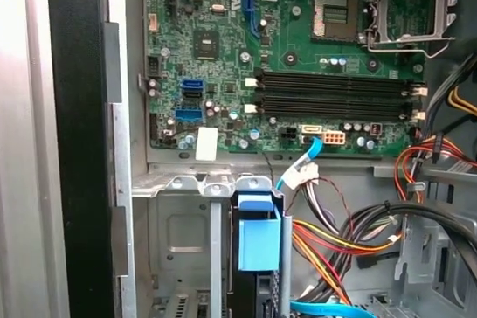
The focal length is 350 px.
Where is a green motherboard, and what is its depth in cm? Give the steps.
Position in the image: (270, 66)
Endpoints: (147, 72), (422, 72)
Apparent span = 422 - 147 = 275 px
Real span ~ 24.1 cm
Distance from the camera = focal length * real span / apparent span = 350 * 24.1 / 275 = 30.7 cm
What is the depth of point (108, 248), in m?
0.148
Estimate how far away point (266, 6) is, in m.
0.287
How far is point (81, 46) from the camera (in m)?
0.133
